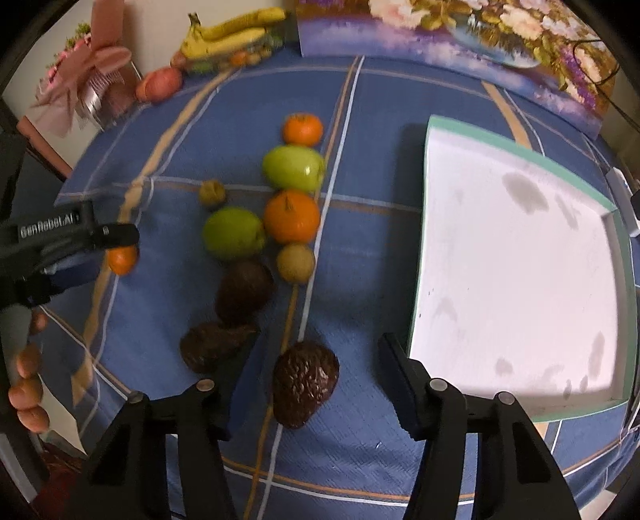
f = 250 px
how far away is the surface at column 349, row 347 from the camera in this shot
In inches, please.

Estimated at 5.9 inches.

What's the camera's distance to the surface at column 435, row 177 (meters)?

Its depth is about 0.178 meters.

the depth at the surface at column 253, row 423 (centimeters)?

About 14.1 centimeters.

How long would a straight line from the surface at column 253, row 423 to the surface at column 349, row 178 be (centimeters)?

Best guess: 19.9 centimeters.

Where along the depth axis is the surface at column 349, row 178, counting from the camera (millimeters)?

The surface at column 349, row 178 sits about 189 millimeters away.

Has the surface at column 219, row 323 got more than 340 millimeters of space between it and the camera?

No

